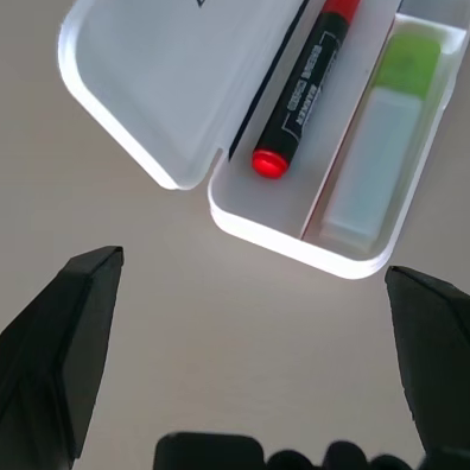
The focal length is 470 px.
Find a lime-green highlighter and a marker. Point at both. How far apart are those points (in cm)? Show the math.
Lime-green highlighter: at (388, 121), depth ≈ 22.7 cm
Marker: at (278, 143), depth ≈ 21.7 cm
Difference across the image ≈ 5.6 cm
Depth difference = 22.7 - 21.7 = 1.0 cm
Distance = sqrt(difference across the image^2 + depth difference^2) = sqrt(5.6^2 + 1.0^2) = 5.7 cm
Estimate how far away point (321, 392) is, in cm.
19.2
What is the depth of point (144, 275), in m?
0.219
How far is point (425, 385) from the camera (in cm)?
9.9
